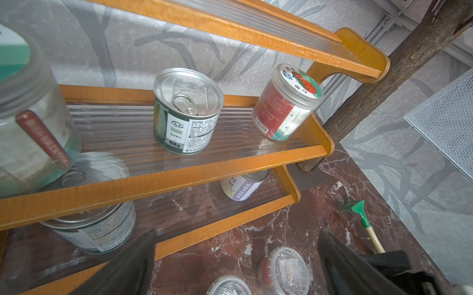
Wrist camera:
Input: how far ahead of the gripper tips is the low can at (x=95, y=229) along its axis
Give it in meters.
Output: About 0.048 m.
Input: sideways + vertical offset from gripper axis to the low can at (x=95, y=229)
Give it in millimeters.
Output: Left 137 mm, then down 53 mm.
